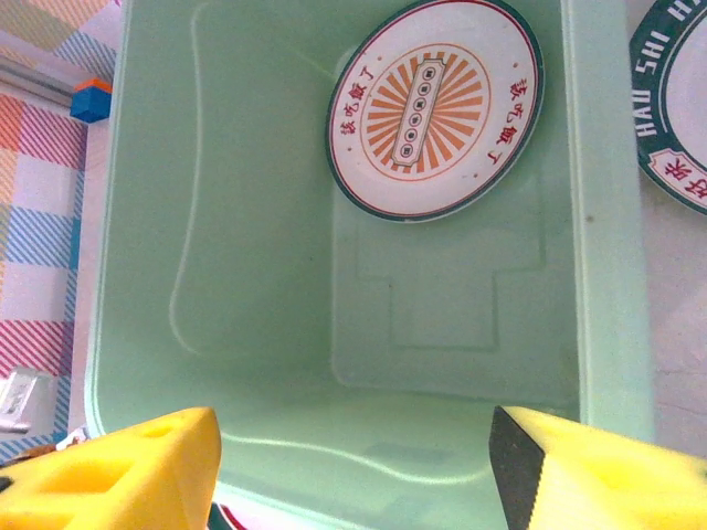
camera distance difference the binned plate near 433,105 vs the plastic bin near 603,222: 23.6 cm
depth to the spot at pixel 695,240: 24.5 cm
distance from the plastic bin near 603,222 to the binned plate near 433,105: 26.3 cm
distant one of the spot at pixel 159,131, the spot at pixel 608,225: the spot at pixel 159,131
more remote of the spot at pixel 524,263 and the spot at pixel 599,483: the spot at pixel 524,263
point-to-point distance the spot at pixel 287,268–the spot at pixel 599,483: 29.5 cm
